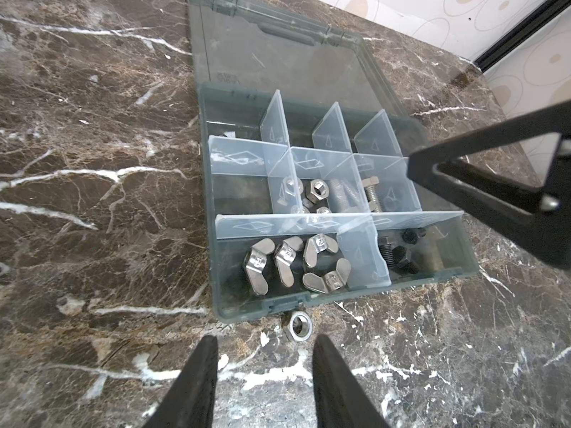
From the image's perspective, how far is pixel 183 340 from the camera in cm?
18.6

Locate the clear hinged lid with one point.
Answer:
(295, 62)

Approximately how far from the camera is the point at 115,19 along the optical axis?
0.842 ft

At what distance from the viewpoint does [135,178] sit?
0.210 metres

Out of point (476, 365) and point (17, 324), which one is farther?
point (476, 365)

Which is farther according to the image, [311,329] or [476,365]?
[476,365]

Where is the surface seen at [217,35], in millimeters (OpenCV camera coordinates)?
(-92, -223, 314)

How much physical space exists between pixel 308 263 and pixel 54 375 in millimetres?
203

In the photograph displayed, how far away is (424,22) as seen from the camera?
587 millimetres

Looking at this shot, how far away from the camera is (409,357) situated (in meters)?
0.272

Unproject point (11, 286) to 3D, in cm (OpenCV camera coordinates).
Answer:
(-19.0, 4.7, 15.1)

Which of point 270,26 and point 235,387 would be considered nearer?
point 235,387

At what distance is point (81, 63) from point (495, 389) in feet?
1.866

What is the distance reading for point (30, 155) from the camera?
0.590 feet

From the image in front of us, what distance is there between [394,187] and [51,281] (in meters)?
0.336

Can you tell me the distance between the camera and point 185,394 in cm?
6.4

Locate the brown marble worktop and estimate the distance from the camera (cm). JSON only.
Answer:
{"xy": [73, 222], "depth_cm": 17.8}

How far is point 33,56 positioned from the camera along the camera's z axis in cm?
20.5

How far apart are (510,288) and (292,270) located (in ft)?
1.189

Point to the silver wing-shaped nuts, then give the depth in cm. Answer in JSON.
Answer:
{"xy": [286, 272], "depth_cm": 22.3}
